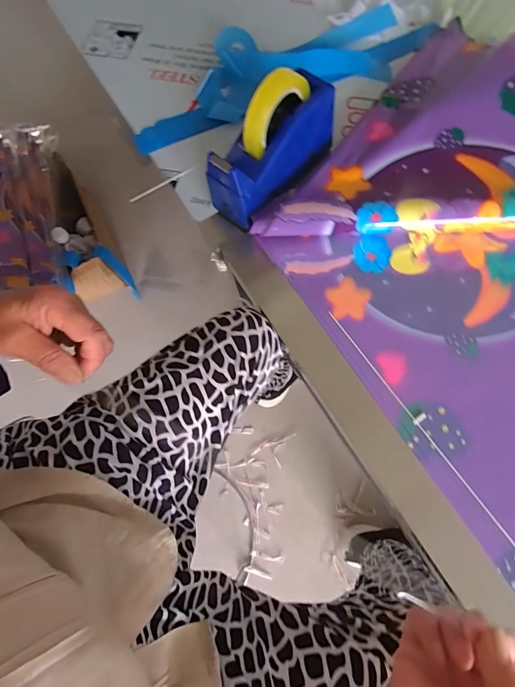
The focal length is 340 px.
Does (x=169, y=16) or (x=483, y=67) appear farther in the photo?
(x=169, y=16)

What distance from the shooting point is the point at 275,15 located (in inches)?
27.77

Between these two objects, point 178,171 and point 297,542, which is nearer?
point 178,171

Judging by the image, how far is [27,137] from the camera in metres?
0.959

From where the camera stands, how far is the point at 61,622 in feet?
0.645

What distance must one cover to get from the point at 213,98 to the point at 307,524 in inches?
34.53

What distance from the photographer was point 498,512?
35.4cm

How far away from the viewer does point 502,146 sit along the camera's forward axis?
441 mm

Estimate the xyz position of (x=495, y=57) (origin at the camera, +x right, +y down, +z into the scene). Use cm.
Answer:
(35.6, -42.3, 47.5)

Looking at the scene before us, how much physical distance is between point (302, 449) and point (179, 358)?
21.04 inches

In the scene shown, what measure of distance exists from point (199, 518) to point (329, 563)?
0.313 metres

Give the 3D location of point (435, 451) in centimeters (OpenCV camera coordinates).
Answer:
(21.3, 12.9, 38.2)

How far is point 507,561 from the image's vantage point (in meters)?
0.341

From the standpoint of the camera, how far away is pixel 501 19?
589 mm

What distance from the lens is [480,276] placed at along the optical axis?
0.440 metres

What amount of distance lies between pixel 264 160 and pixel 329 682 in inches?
22.27

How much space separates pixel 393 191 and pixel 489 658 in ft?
1.543

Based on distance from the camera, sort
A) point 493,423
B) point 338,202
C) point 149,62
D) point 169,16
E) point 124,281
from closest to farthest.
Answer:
point 493,423 < point 338,202 < point 149,62 < point 169,16 < point 124,281

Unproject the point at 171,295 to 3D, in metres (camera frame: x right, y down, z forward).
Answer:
(-0.242, -0.137, 1.015)

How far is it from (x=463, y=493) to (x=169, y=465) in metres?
0.332

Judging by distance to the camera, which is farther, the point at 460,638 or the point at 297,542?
the point at 297,542

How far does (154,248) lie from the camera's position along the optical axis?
102.7 centimetres

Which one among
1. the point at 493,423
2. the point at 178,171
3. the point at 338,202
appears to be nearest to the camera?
the point at 493,423
